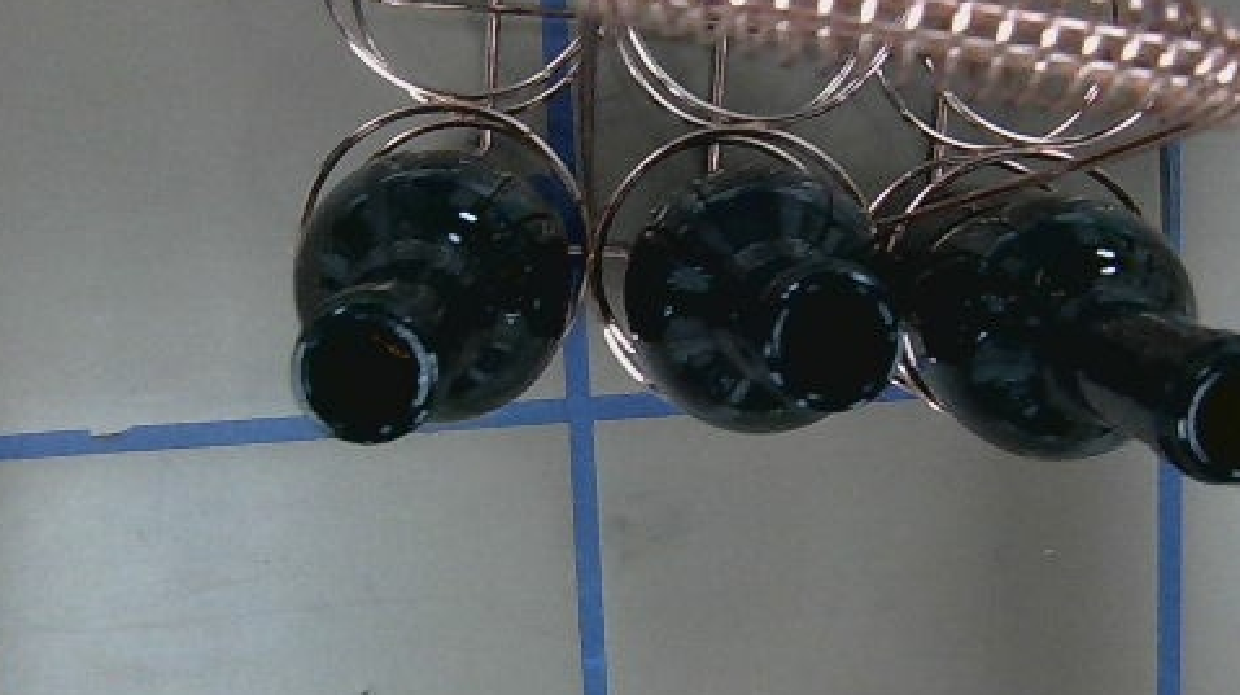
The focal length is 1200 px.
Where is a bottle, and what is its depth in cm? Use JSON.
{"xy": [1046, 307], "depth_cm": 29.9}
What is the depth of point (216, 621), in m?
0.475
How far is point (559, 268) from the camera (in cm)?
30.7
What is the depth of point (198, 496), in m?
0.468
